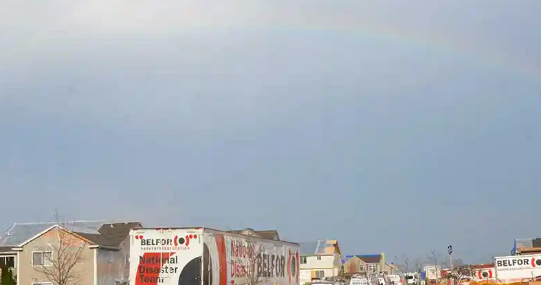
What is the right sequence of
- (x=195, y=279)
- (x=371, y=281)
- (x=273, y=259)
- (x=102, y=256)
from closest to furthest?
(x=195, y=279) < (x=273, y=259) < (x=371, y=281) < (x=102, y=256)

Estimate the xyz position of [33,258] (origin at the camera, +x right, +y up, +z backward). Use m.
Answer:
(-20.38, -10.00, -77.11)

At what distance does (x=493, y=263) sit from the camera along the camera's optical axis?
227ft

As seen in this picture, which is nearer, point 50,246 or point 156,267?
point 156,267

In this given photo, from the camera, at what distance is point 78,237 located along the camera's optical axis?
7452 cm

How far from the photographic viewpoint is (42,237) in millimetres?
77100

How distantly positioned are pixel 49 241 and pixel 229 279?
50.7m

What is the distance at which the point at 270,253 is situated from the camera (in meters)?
34.2

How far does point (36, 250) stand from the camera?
76917 mm

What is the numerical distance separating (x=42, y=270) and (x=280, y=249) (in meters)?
45.4

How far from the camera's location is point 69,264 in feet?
239

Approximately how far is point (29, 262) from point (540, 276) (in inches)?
1674

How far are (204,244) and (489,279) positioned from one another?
151ft

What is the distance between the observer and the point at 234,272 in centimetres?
2964

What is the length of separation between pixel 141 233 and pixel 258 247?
20.1 ft

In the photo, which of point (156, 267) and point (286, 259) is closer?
point (156, 267)

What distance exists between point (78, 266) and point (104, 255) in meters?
2.49

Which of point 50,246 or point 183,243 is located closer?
point 183,243

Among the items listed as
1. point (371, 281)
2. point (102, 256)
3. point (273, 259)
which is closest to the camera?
point (273, 259)

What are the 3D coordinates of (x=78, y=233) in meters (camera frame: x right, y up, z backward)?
(-16.13, -7.70, -75.34)

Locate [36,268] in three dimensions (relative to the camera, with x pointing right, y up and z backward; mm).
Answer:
(-20092, -10858, -76896)

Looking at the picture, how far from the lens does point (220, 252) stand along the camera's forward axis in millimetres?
28290

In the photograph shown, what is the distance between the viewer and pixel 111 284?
3051 inches
